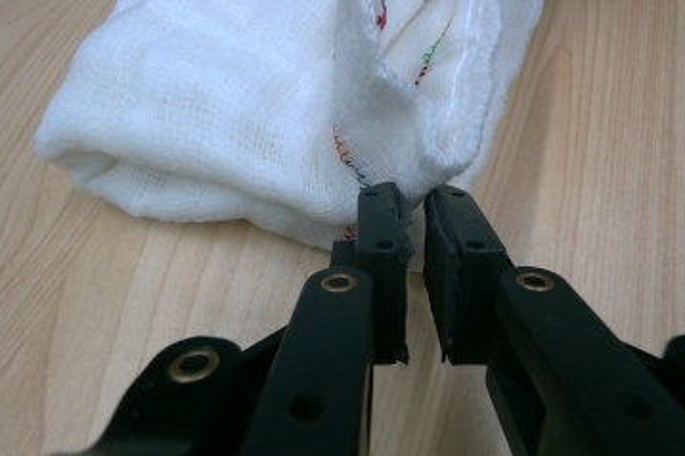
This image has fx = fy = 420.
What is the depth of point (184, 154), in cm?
11.4
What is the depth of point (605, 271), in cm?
11.8
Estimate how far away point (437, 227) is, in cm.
9.0
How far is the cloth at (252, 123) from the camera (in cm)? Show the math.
Real size ≈ 13.5 cm
Edge pixels: (41, 123), (496, 123)
Size in the image = 496 - 41 = 455 px
Distance from the camera = focal length × real size / size in the image = 420 × 13.5 / 455 = 12.5 cm
